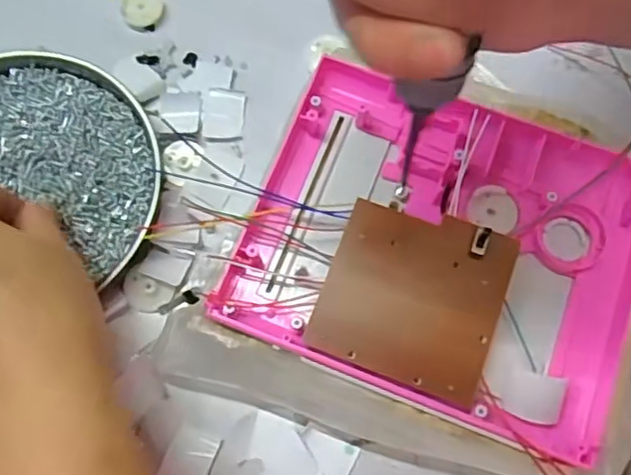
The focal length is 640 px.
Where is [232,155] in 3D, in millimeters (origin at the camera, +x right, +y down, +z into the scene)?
(-43, -42, 331)

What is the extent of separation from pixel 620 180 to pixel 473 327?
97 millimetres

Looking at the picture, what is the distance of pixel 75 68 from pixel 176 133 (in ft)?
0.198

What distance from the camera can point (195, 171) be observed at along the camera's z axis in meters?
0.321

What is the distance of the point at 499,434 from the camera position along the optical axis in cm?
25.3

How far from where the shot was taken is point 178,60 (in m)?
0.346

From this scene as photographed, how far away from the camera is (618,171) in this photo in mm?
286

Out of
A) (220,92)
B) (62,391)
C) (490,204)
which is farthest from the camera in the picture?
(220,92)

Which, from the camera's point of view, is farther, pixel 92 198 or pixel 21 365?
pixel 92 198

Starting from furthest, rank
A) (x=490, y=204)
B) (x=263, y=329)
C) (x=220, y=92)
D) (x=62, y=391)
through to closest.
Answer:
(x=220, y=92) → (x=490, y=204) → (x=263, y=329) → (x=62, y=391)

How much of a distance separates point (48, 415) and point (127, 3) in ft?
0.788

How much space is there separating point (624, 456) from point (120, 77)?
0.297 meters

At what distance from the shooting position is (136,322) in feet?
0.988

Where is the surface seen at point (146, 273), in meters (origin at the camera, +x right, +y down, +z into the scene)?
(-0.080, 0.017, 0.304)

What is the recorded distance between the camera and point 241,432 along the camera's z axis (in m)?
0.289

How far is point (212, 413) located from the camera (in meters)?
0.291

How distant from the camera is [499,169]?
0.293 metres

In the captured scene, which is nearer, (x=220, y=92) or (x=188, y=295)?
(x=188, y=295)

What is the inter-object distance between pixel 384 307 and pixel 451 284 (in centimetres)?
3.0

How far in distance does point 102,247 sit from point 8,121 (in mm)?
79

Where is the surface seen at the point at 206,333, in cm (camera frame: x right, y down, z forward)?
(-4.6, 4.0, 27.1)

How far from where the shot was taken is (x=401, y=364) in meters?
0.261

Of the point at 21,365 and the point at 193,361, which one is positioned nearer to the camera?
the point at 21,365
